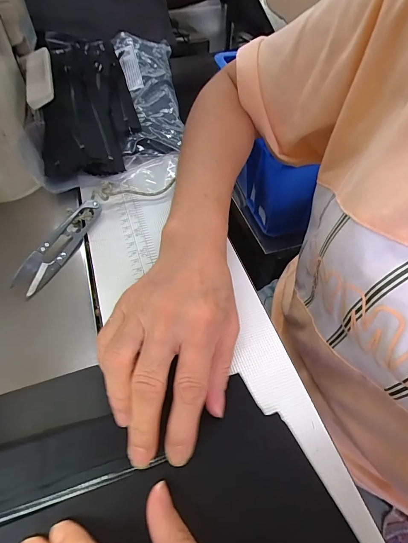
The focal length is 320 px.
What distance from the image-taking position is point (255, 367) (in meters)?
0.217

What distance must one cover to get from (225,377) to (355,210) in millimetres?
137

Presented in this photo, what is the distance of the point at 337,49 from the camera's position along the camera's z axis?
8.96 inches

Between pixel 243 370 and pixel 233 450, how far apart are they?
0.160ft

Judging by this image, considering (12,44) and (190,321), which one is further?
(12,44)

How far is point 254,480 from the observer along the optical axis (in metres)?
0.178

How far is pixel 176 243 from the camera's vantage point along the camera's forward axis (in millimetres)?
222

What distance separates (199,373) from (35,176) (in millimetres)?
243

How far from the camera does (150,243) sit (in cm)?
28.0

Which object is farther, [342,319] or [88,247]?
[88,247]

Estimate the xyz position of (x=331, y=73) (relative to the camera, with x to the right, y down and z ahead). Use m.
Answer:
(0.095, -0.147, 0.237)

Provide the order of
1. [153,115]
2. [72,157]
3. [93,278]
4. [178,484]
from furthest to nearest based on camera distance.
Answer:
[153,115] > [72,157] > [93,278] > [178,484]

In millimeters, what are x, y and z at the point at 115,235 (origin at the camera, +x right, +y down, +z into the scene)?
(-80, -32, 285)

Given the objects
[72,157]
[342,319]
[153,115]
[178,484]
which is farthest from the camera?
[153,115]

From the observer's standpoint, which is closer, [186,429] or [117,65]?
[186,429]

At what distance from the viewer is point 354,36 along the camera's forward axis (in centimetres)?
21.6

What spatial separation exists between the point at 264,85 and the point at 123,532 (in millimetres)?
324

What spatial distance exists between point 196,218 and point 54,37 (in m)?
0.390

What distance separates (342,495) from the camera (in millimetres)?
174

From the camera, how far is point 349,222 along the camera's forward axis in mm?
213

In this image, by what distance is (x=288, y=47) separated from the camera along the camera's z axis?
0.842 feet

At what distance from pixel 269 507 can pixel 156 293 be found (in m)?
0.131

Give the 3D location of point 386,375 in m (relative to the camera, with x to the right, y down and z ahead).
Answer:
(0.120, 0.069, 0.210)
